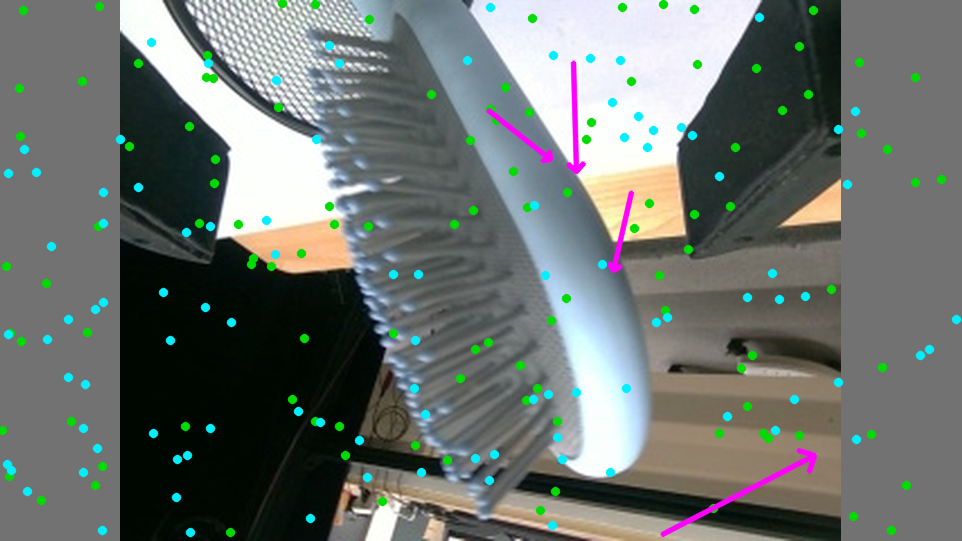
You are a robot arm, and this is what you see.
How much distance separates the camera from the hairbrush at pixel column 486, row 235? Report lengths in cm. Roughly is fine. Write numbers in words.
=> eight centimetres
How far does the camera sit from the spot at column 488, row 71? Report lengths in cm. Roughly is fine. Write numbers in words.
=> eight centimetres
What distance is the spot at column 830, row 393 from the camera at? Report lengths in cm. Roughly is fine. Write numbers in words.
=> one hundred six centimetres
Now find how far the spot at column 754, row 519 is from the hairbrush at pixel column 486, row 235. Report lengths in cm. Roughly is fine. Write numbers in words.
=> eighty-seven centimetres
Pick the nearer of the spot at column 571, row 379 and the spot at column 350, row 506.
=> the spot at column 571, row 379
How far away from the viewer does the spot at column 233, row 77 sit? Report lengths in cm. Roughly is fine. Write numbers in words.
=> seventeen centimetres
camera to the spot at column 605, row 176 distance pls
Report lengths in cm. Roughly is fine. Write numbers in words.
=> thirty-three centimetres
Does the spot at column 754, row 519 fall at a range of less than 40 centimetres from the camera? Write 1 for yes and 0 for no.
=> 0
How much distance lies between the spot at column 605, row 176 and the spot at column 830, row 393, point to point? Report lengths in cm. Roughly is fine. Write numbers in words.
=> one hundred seven centimetres
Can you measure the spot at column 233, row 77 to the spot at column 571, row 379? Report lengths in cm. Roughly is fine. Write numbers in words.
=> sixteen centimetres
